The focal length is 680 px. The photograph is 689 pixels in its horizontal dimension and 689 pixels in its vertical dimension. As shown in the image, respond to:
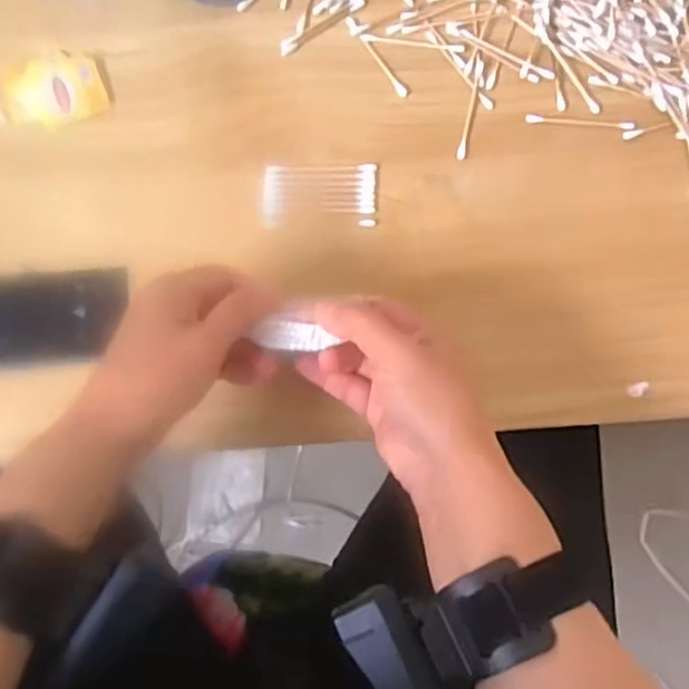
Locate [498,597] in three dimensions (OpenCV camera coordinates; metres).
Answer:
(0.059, 0.098, 0.284)

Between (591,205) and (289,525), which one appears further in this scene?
(289,525)

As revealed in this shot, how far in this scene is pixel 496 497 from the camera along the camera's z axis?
11.85 inches

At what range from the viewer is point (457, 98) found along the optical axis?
0.461 meters

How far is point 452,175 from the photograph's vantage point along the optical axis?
1.485ft

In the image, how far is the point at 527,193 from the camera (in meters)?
0.455

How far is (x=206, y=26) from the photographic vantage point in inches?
18.23

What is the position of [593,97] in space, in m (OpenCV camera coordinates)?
(0.170, -0.170, 0.470)

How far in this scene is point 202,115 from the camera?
1.488 feet

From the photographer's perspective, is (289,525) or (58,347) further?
(289,525)

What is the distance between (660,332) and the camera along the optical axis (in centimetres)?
44.5

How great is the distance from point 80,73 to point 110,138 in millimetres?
57

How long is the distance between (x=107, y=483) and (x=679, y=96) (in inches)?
16.91

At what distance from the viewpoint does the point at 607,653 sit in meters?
0.285

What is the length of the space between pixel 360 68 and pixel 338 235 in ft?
0.414

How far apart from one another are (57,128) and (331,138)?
18.6cm

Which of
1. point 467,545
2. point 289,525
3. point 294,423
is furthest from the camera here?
point 289,525

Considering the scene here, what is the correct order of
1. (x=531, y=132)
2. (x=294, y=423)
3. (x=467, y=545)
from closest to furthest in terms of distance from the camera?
(x=467, y=545), (x=294, y=423), (x=531, y=132)

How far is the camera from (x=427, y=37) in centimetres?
46.9

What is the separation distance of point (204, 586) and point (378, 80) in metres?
0.370

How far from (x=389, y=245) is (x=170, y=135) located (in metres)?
0.167

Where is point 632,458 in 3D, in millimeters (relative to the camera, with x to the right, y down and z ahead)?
(371, 145, 940)

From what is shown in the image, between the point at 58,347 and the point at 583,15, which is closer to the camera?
the point at 58,347
